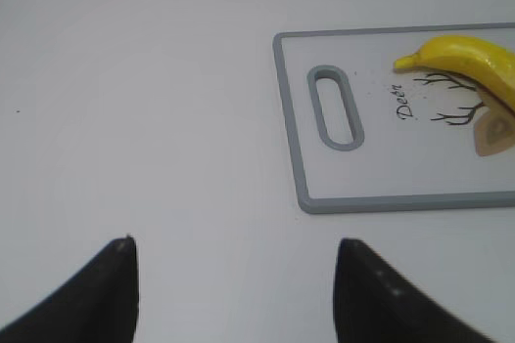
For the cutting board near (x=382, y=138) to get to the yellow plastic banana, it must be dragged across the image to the right.
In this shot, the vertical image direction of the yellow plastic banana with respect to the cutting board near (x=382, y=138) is up.
